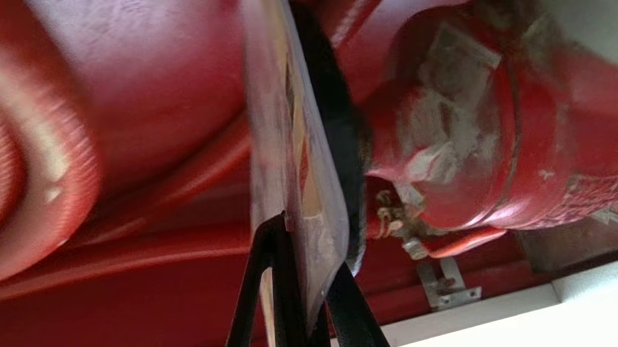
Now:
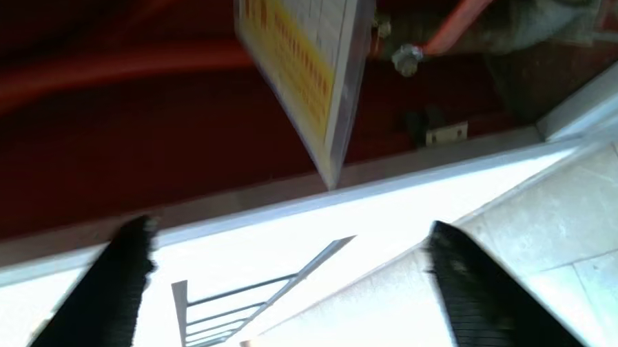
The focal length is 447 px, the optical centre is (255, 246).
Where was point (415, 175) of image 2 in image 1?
[426, 337]
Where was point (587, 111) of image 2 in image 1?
[602, 287]
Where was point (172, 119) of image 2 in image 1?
[193, 286]
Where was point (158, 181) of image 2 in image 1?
out of view
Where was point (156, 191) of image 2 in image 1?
out of view
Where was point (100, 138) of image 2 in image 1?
[126, 307]
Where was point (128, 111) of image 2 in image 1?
[152, 279]
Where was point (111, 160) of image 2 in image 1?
[135, 328]
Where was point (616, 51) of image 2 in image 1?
out of view
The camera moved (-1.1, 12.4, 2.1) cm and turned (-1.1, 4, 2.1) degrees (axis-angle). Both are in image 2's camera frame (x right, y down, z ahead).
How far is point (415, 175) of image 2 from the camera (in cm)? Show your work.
In image 1: (426, 337)
Lens distortion: small
With the camera's turn undone = (426, 337) rotated by (1.1, -4, -2.1) degrees = (394, 320)
Disparity in y = 320 − 175 = 145 px
Pixels from centre = 320 − 246 = 74 px
Depth = (focal length × move down − pixels from centre × move ahead) / disparity = (447 × 12.4 − 74 × 2.1) / 145 = (5542.8 − 155.4) / 145 = 5387.4 / 145 = 37.2 cm
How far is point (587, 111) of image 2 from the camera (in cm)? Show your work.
In image 1: (602, 287)
Lens distortion: small
With the camera's turn undone = (602, 287) rotated by (1.1, -4, -2.1) degrees = (555, 265)
Disparity in y = 265 − 111 = 154 px
Pixels from centre = 265 − 246 = 19 px
Depth = (focal length × move down − pixels from centre × move ahead) / disparity = (447 × 12.4 − 19 × 2.1) / 154 = (5542.8 − 39.9) / 154 = 5502.9 / 154 = 35.7 cm
